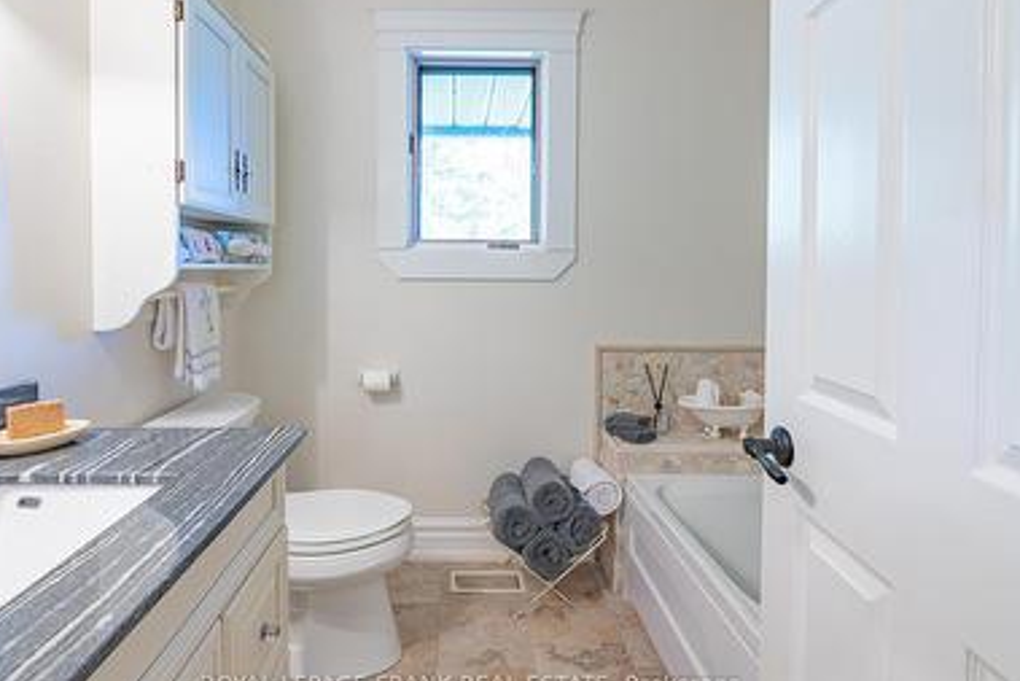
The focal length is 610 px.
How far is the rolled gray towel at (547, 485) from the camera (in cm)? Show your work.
Opposite edges: (525, 463), (568, 515)
Real size ≈ 23.7 cm
Size in the image = √((568 − 525)² + (515 − 463)²) = 67 px
Distance from the camera = focal length × real size / size in the image = 610 × 23.7 / 67 = 215.8 cm
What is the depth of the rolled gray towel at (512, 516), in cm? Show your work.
Opposite edges: (495, 478), (524, 548)
Real size ≈ 26.3 cm
Size in the image = √((524 − 495)² + (548 − 478)²) = 76 px
Distance from the camera = focal length × real size / size in the image = 610 × 26.3 / 76 = 211.1 cm
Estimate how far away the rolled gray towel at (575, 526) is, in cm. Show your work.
Opposite edges: (595, 510), (562, 544)
Real size ≈ 16.5 cm
Size in the image = √((595 − 562)² + (544 − 510)²) = 47 px
Distance from the camera = focal length × real size / size in the image = 610 × 16.5 / 47 = 214.1 cm
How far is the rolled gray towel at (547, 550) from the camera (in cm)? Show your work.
Opposite edges: (529, 539), (566, 569)
Real size ≈ 16.4 cm
Size in the image = √((566 − 529)² + (569 − 539)²) = 48 px
Distance from the camera = focal length × real size / size in the image = 610 × 16.4 / 48 = 208.4 cm
